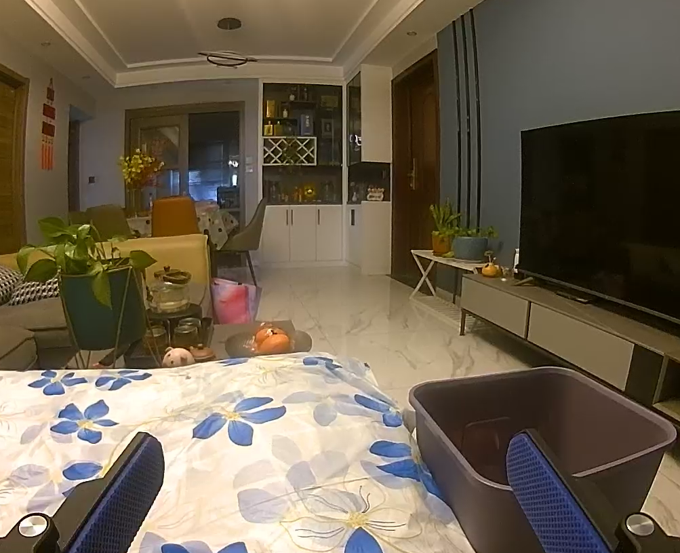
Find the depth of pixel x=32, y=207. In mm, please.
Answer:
That's 3037 mm.
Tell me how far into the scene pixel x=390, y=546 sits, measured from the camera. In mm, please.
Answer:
252 mm, roughly.
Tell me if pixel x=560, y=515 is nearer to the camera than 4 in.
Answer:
yes
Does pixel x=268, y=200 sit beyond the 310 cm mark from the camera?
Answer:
yes
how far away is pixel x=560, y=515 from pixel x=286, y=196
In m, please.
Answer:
Just about 5.220 m.
